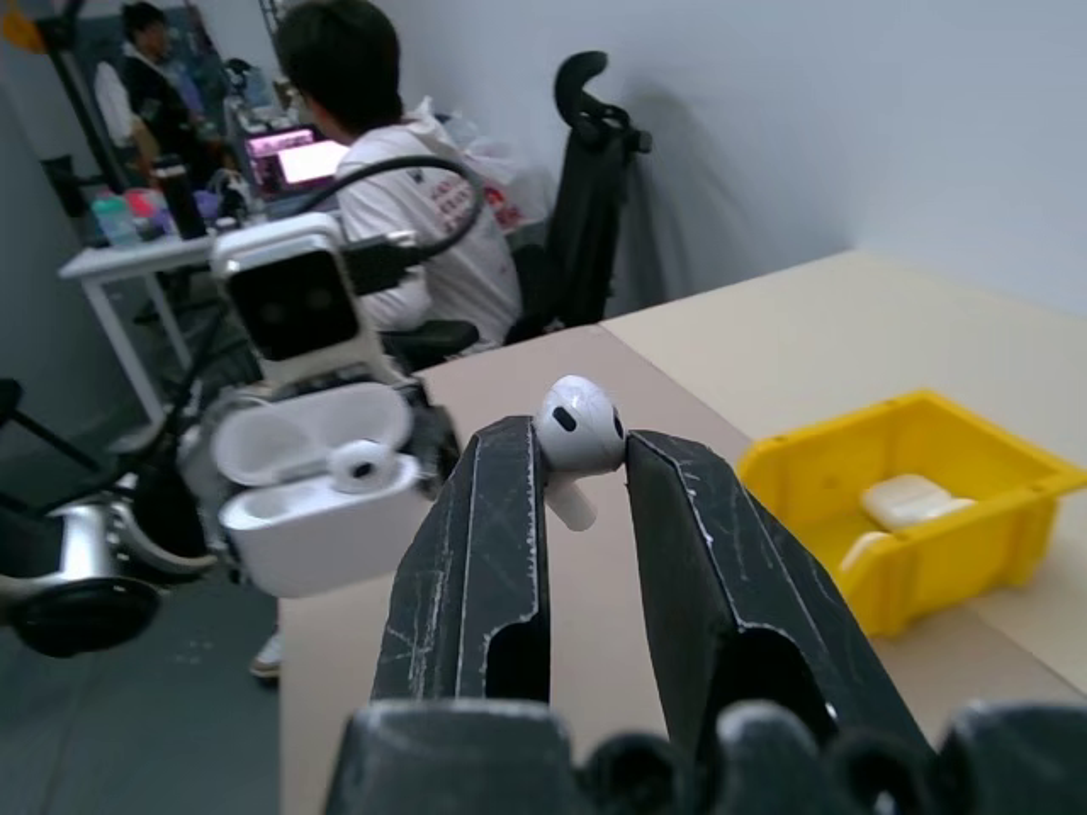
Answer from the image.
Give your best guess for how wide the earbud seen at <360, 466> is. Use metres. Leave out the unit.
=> 0.017
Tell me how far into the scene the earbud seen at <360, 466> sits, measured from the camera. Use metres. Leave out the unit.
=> 0.168
